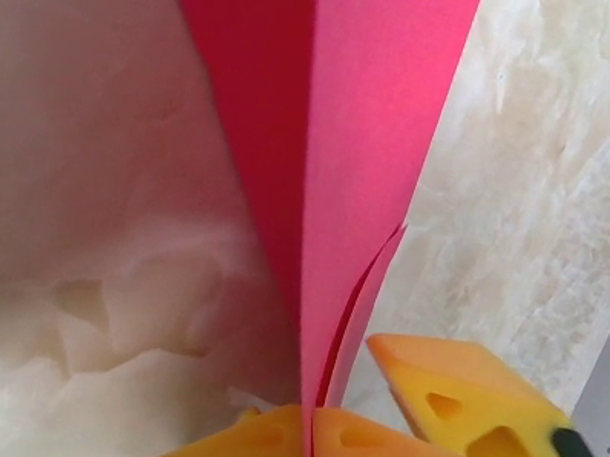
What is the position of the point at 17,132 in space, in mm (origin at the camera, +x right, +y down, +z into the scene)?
(-43, -15, 91)

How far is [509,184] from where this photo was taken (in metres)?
0.246

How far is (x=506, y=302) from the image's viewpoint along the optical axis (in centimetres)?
30.2

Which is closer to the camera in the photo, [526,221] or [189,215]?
[189,215]

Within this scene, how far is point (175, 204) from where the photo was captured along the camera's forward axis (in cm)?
11.9

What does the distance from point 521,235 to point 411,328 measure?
0.090 metres

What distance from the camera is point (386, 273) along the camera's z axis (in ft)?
0.644

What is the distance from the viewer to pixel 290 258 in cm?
14.6

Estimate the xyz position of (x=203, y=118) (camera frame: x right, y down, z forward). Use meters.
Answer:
(-0.020, -0.021, 0.116)

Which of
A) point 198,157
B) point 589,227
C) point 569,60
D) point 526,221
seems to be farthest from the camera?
point 589,227

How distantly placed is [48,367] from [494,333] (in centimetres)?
24.3

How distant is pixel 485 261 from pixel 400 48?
14.5 cm

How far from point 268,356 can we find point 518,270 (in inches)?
6.97

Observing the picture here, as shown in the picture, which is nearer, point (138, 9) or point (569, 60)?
point (138, 9)

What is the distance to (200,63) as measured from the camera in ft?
0.363

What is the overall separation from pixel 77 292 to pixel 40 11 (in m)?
0.049

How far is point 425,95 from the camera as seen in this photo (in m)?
0.158

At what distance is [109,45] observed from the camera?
0.316 feet

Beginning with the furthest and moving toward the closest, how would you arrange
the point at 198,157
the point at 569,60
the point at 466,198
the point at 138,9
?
the point at 569,60 > the point at 466,198 > the point at 198,157 > the point at 138,9

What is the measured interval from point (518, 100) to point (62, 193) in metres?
0.174

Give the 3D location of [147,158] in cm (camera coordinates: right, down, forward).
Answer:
(-2.9, -1.3, 11.0)

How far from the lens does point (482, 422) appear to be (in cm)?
10.9

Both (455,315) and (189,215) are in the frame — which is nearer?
(189,215)
